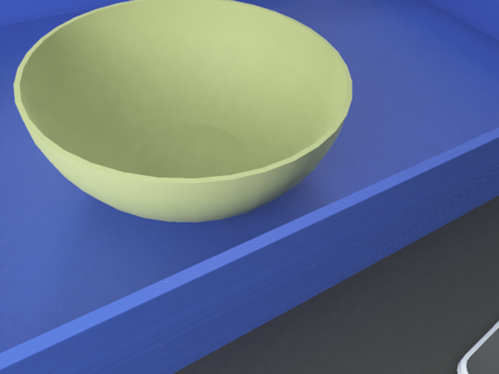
### Which has the larger distance to the camera, the point at (389, 158) or the point at (297, 369)?
a) the point at (389, 158) b) the point at (297, 369)
a) the point at (389, 158)

### Please tell me the depth of the bowl at (183, 105) as seen from the camera.
a) 19.9 centimeters b) 37.0 centimeters c) 10.6 centimeters
b) 37.0 centimeters

### Am I right that the point at (80, 88) is closer to the camera than the point at (436, 114), or not?
a) No b) Yes
b) Yes

### Estimate the distance that separates the point at (389, 158) and the bowl at (183, 105).
a) 31.5 centimeters b) 16.5 centimeters
b) 16.5 centimeters

### If you stretched a string from the point at (497, 371) straight to the point at (84, 309), how long would it be?
a) 44.7 centimeters b) 21.8 centimeters c) 91.7 centimeters
b) 21.8 centimeters

### Tell me the distance between the camera and the point at (387, 343).
a) 25.3 centimeters b) 37.6 centimeters c) 55.7 centimeters d) 82.5 centimeters
a) 25.3 centimeters

